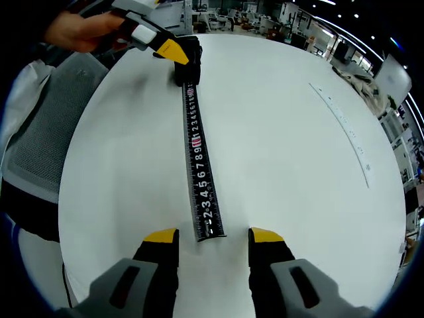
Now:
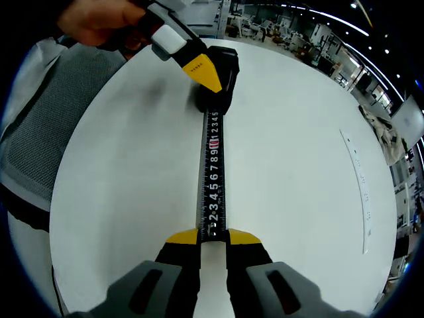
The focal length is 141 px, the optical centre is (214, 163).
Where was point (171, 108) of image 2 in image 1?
[154, 92]
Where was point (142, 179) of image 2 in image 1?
[136, 144]
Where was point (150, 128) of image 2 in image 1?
[138, 109]
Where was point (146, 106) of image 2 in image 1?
[134, 96]
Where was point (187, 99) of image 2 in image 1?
[167, 82]
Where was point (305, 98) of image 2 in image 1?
[272, 67]
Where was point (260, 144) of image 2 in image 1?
[230, 102]
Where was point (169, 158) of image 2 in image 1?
[156, 124]
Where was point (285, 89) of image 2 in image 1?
[252, 63]
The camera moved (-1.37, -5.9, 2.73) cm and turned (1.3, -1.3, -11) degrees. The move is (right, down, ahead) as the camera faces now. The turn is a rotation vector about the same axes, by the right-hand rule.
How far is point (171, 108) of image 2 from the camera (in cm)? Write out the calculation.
Match in image 1: (154, 92)
Lens distortion: too large to triangulate
Depth by eye ~ 19.0 cm
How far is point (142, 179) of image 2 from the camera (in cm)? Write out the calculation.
Match in image 1: (136, 144)
Lens distortion: too large to triangulate
Depth by eye ~ 14.1 cm
